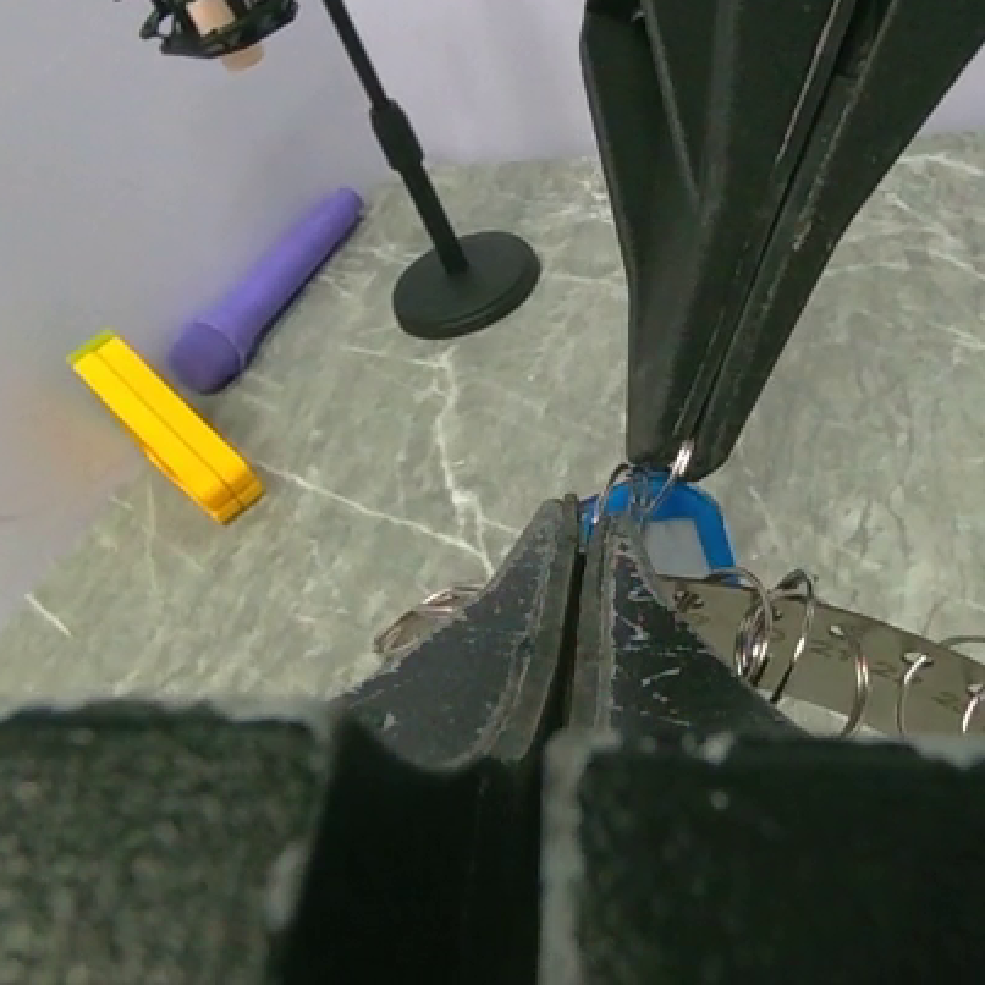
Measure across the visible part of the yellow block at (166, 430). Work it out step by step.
True size ≈ 14.3 cm
Edges: (82, 348), (245, 506)
Size in pixels = sqrt((245 - 82)^2 + (506 - 348)^2) = 227 px
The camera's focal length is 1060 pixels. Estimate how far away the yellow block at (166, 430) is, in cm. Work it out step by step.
Depth = focal length * true size / size in pixels = 1060 * 14.3 / 227 = 66.8 cm
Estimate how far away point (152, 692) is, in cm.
56.3
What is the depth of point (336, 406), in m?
0.710
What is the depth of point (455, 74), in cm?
90.8
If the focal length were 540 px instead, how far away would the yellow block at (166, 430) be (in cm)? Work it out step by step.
Depth = focal length * true size / size in pixels = 540 * 14.3 / 227 = 34.0 cm
